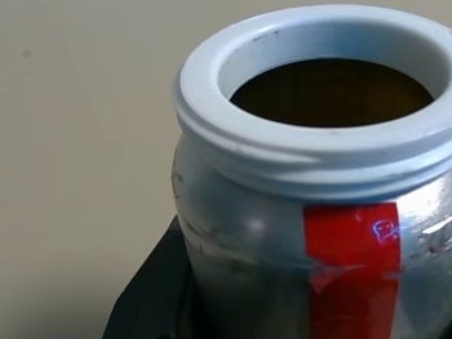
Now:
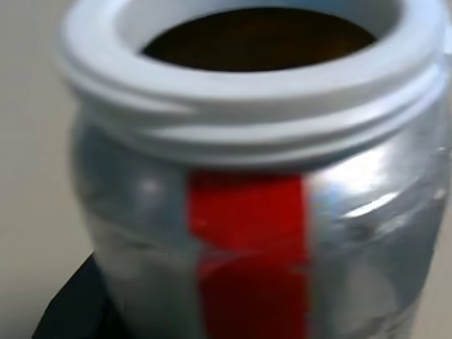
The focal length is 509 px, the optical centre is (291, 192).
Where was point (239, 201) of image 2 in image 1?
moved
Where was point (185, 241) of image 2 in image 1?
moved
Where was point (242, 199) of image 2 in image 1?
moved
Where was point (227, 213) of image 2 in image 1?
moved
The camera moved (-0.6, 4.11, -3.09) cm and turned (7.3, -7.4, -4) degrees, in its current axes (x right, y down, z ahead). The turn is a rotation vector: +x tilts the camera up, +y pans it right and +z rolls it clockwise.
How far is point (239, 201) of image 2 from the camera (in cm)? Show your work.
Match in image 1: it moved, so can't triangulate
Depth ~ 7.2 cm
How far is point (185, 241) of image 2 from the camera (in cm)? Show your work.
Match in image 1: it moved, so can't triangulate
Depth ~ 7.2 cm
